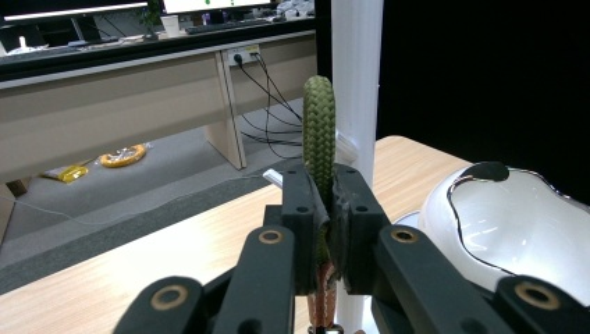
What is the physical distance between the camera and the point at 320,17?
1.195 meters

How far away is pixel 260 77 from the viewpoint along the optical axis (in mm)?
1607

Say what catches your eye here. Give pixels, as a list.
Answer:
- reddish strap [320, 298]

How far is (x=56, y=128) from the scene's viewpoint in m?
1.253

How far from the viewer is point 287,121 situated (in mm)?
2138

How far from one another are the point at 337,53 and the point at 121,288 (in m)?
0.335

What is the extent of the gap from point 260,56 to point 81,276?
1387 millimetres

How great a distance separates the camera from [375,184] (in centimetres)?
44.9

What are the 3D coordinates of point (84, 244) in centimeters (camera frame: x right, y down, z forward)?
(-96.1, 35.2, 136.7)

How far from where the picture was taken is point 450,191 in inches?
9.48

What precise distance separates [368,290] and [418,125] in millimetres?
1234

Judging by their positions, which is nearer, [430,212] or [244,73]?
[430,212]

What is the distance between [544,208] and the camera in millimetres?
263

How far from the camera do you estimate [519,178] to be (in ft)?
0.872

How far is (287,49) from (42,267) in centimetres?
151.2

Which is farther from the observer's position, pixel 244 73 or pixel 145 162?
pixel 145 162

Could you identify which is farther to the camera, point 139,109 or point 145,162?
point 145,162

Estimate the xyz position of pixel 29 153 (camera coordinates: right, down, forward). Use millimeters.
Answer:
(-1100, -55, 1243)
